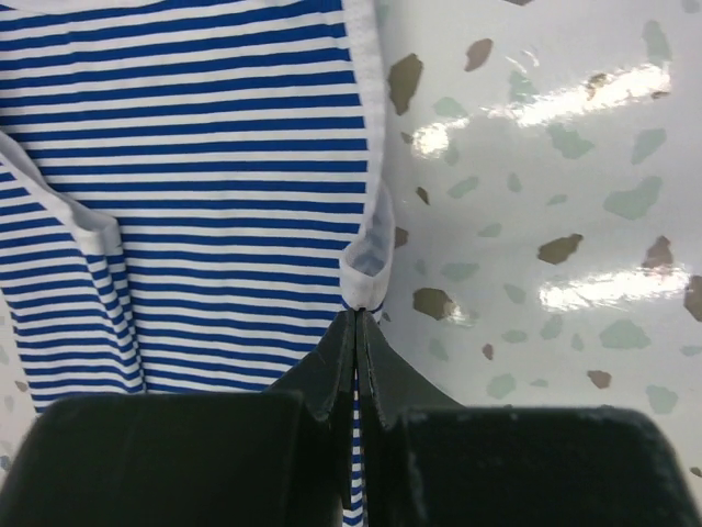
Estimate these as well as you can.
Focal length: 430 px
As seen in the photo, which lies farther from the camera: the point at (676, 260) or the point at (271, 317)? the point at (271, 317)
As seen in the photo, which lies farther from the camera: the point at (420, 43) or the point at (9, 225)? the point at (9, 225)
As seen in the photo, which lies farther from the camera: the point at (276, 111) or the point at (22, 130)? the point at (22, 130)
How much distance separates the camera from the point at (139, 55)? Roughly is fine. approx. 21cm
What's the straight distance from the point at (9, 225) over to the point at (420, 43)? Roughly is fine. approx. 26cm
